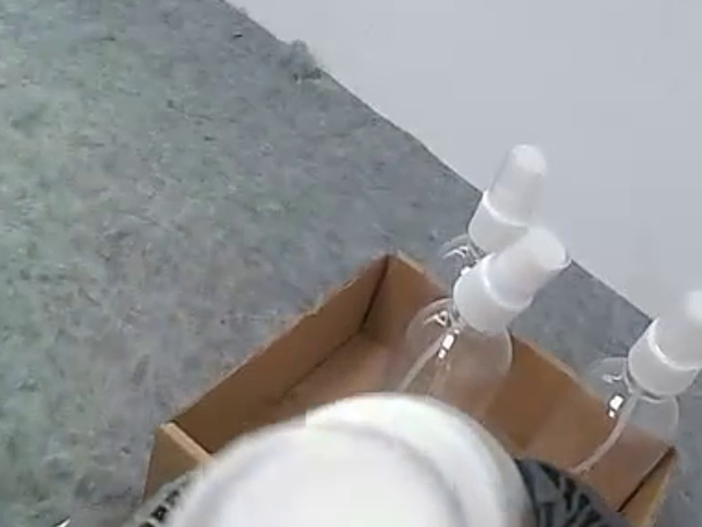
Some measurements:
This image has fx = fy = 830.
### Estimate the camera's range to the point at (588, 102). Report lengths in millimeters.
565

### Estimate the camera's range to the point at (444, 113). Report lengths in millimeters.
650

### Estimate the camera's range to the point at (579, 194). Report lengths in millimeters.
603

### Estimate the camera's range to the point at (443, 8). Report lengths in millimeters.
611

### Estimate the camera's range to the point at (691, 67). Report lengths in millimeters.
506

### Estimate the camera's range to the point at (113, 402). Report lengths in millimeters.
392

